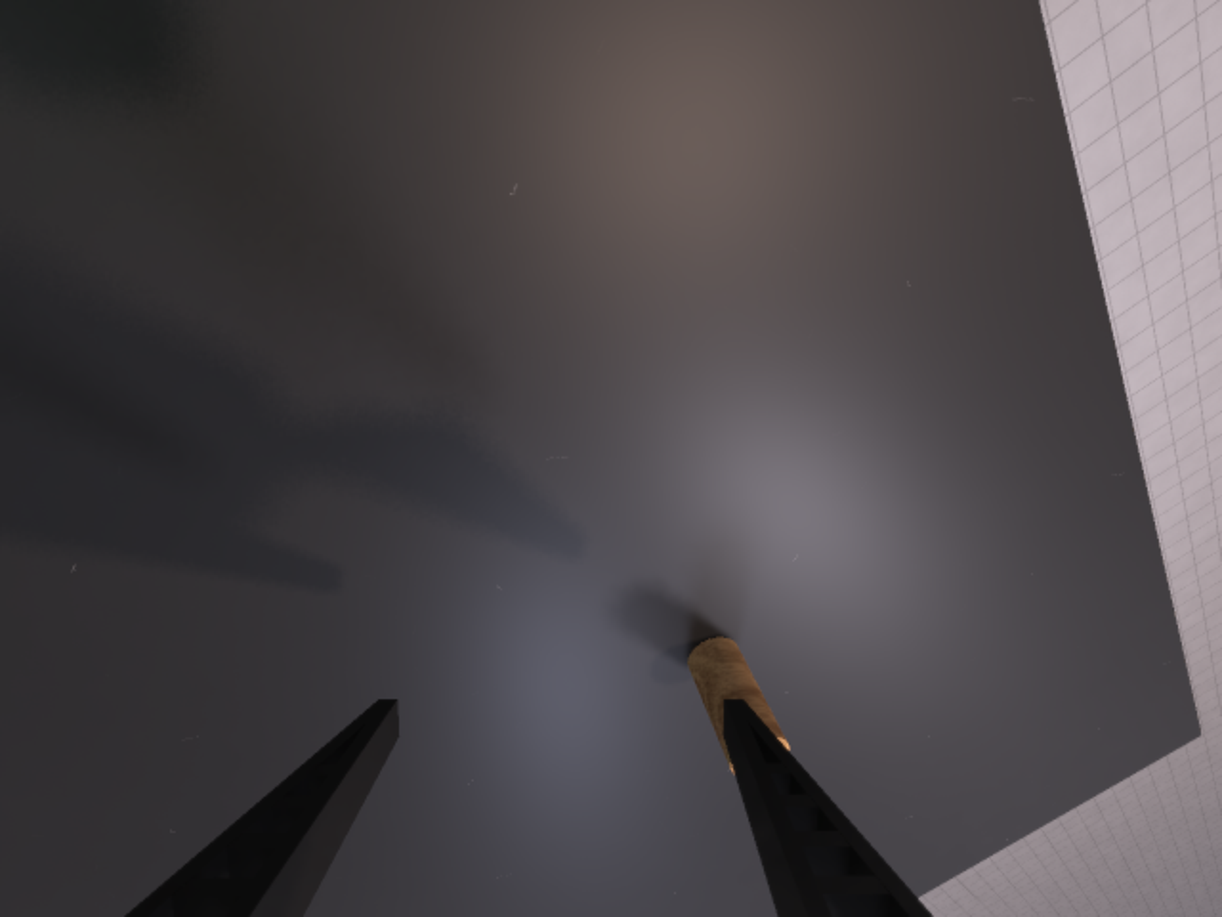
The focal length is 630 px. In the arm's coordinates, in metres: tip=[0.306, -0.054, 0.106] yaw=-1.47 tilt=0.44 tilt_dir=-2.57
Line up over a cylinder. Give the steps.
Cylinder: at (728, 681)
Where the gripper would land: (532, 550)
Error right in the image ≈ 0.062 m
Error up in the image ≈ -0.050 m
Image right, in the arm's axes = (cos(yaw), sin(yaw)) = (cos(-1.47), sin(-1.47)) = (0.101, -0.995)
Image up, in the arm's axes = (-sin(yaw), cos(yaw)) = (0.995, 0.101)
Move = error right × image right + error up × image up = 0.062 × (0.101, -0.995) + (-0.050) × (0.995, 0.101) = (-0.043, -0.067) m
Target = tip + move = (0.306, -0.054) + (-0.043, -0.067) = (0.263, -0.121) m
Distance to move = √((-0.043)² + (-0.067)²) = 0.080 m
Lined up already (within 0.02 m)? 0.080 ≥ 0.02, so no
